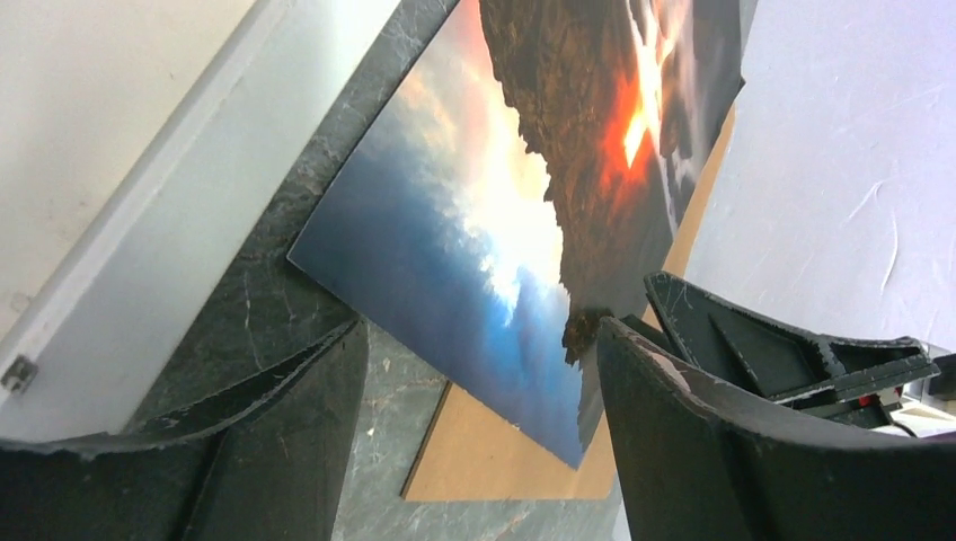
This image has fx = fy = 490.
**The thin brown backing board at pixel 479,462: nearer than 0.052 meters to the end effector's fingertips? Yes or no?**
no

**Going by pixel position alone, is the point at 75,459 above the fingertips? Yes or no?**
no

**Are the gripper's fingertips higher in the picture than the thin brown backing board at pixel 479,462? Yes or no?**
yes

